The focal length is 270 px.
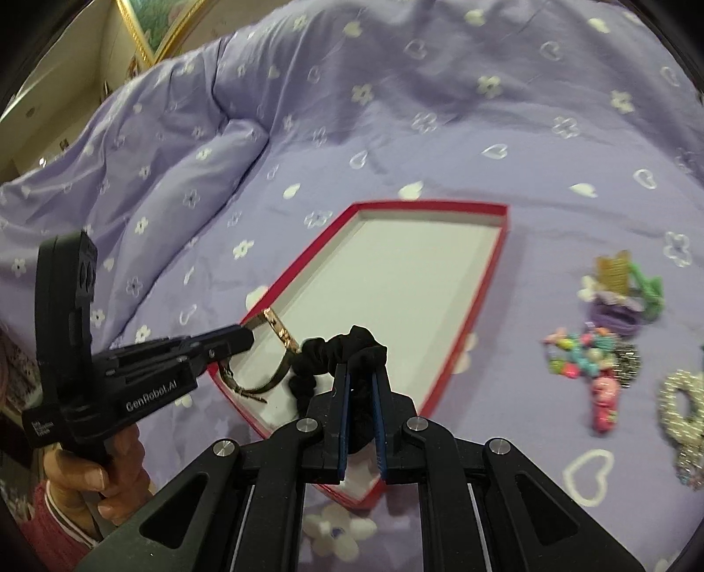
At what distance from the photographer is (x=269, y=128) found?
2.008ft

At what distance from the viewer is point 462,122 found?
35.5 cm

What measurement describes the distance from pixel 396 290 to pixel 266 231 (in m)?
0.28

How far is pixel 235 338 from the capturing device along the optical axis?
0.609 feet

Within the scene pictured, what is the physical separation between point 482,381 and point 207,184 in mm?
687

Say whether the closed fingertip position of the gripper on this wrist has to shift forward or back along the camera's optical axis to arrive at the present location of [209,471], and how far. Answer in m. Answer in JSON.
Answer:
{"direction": "back", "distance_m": 0.078}

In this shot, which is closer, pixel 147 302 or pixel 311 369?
pixel 311 369

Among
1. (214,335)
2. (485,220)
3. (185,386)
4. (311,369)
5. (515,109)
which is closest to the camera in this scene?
(185,386)

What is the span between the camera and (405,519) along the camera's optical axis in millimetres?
119

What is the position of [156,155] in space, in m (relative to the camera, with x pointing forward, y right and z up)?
(0.544, -0.593, 0.434)

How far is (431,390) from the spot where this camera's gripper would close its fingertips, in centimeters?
4.7

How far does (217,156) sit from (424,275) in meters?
0.63

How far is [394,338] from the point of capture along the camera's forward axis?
0.22 meters

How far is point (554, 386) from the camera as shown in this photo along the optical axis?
14.1 centimetres

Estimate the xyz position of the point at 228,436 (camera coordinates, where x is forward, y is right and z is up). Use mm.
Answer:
(199, -115, -119)

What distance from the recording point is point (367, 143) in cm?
43.4

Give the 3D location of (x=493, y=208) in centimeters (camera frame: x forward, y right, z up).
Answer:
(24.5, 14.1, 9.8)

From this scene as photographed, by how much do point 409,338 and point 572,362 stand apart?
13.0 centimetres

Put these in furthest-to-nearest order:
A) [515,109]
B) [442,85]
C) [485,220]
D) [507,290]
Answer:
[442,85], [515,109], [485,220], [507,290]

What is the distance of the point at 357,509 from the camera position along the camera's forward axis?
0.431 feet

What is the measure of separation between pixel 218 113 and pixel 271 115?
0.819ft

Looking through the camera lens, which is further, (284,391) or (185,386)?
(284,391)

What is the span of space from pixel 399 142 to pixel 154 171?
27.11 inches

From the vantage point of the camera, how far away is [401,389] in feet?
0.61

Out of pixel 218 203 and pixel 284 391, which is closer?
pixel 284 391

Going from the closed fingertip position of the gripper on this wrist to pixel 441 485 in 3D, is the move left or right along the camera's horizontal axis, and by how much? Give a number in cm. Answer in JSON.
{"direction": "right", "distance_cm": 1.8}

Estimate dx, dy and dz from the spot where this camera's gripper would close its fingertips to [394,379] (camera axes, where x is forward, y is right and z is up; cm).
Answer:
(6.4, 2.6, -2.0)
